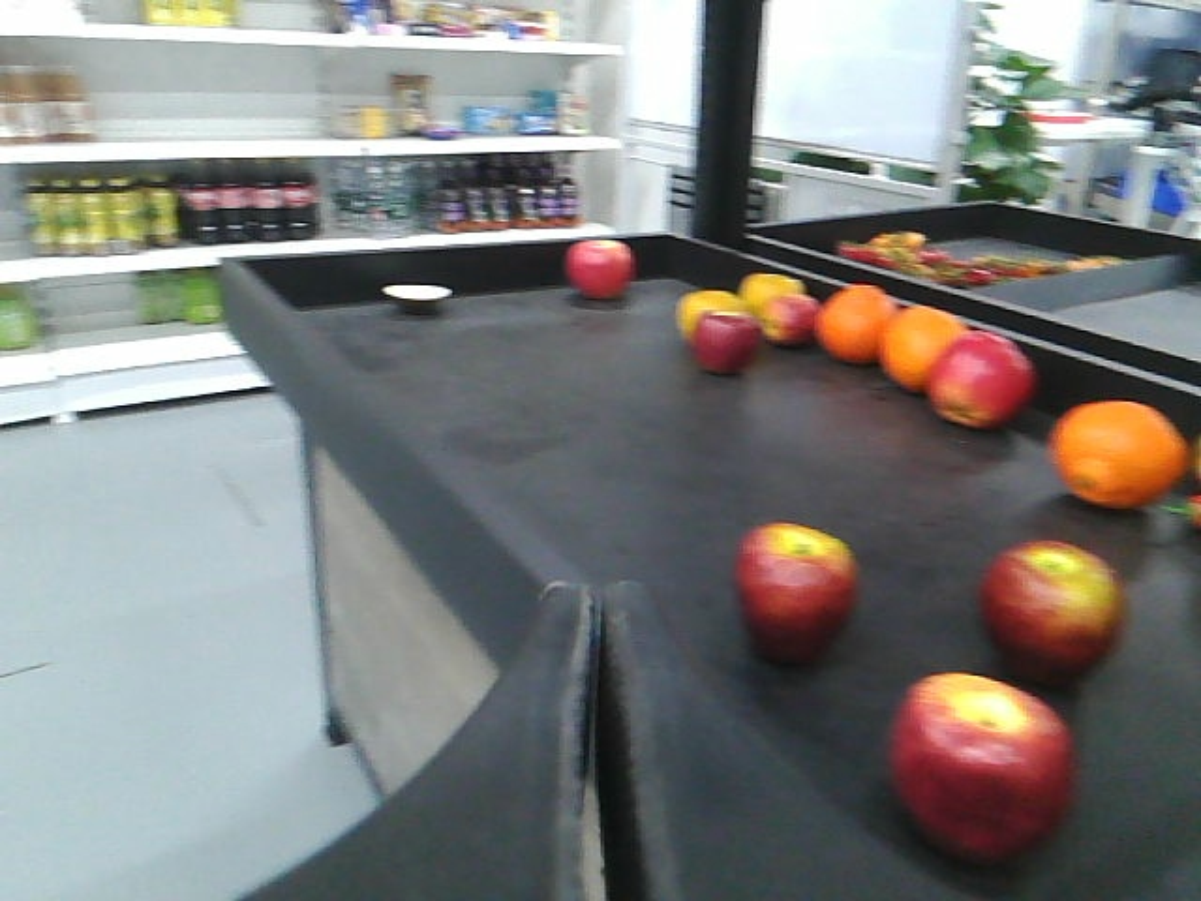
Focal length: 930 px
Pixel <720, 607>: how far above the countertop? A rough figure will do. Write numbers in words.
zero centimetres

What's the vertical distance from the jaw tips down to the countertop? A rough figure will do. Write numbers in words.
thirty centimetres

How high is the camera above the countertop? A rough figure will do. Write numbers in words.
thirty-seven centimetres

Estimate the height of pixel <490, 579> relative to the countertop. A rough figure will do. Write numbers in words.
four centimetres

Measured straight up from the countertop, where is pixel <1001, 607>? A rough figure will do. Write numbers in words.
five centimetres

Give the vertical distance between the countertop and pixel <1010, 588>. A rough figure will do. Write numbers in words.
seven centimetres

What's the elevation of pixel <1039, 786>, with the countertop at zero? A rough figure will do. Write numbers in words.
seven centimetres

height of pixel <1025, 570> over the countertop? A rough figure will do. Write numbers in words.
eight centimetres

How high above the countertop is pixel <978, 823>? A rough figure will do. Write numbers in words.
four centimetres

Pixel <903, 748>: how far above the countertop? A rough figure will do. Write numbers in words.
six centimetres

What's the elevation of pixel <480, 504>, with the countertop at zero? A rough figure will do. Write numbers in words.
eight centimetres

